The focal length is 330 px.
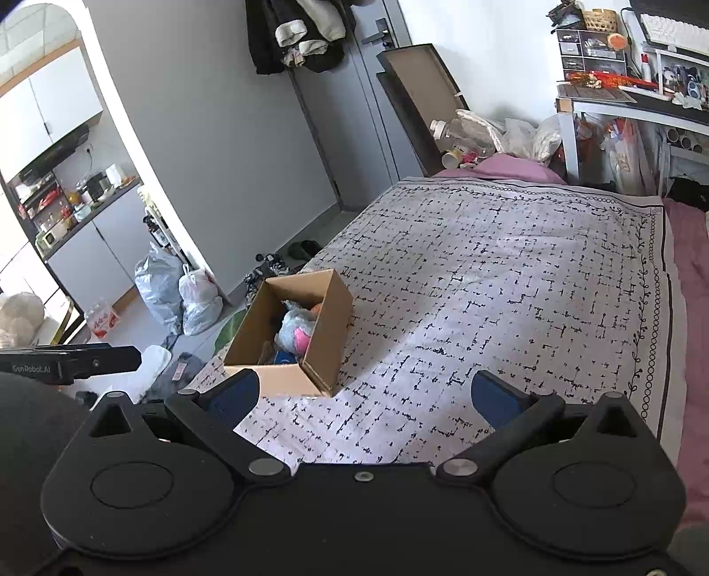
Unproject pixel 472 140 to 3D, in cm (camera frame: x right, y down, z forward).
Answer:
(37.1, -52.0, 100.4)

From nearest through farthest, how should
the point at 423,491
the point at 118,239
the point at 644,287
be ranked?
the point at 423,491 → the point at 644,287 → the point at 118,239

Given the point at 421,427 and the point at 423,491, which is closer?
the point at 423,491

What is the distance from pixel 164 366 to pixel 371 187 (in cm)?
148.8

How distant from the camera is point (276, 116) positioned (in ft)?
5.176

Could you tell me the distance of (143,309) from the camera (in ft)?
6.469

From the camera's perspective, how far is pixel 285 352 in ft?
1.688

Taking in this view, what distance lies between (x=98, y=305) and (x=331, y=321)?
7.792 ft

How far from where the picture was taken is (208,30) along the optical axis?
1.097m

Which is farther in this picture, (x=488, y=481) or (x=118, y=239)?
(x=118, y=239)

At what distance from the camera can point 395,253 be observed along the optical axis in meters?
0.710

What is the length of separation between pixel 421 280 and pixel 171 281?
1429 millimetres

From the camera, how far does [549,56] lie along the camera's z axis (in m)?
0.808

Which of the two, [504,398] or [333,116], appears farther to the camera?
[333,116]

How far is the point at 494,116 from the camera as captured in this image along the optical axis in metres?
1.133

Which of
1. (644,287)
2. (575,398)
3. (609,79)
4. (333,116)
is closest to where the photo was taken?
(575,398)

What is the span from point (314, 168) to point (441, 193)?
4.106ft

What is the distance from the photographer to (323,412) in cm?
47.2

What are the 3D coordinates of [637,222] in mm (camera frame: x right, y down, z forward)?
(579, -148, 508)

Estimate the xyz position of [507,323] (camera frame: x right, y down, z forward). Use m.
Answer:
(0.216, 0.047, 0.463)

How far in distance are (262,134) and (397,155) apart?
28.11 inches

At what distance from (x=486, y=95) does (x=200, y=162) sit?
50.78 inches

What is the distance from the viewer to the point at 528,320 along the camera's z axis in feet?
1.486
